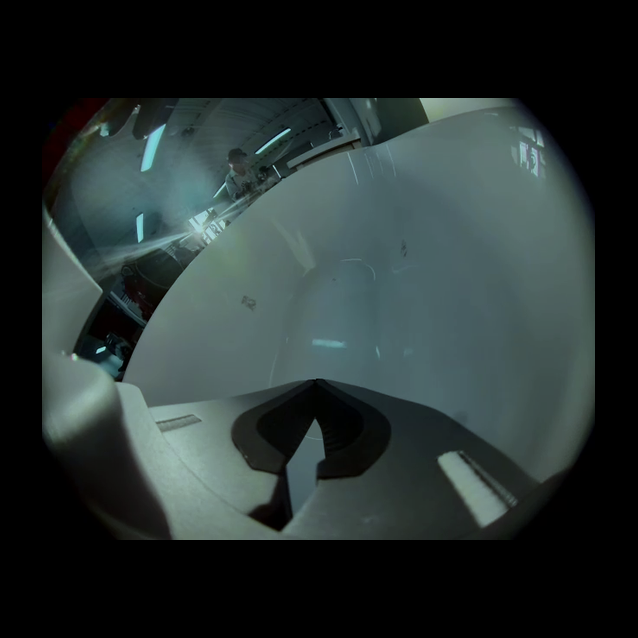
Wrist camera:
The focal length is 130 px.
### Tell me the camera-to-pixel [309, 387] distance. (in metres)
0.090

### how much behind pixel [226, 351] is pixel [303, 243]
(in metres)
0.283

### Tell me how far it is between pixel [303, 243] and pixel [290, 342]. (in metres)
0.516

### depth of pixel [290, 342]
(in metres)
0.501

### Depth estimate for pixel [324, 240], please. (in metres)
0.620

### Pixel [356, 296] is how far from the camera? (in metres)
0.481

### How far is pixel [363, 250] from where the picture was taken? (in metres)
0.558

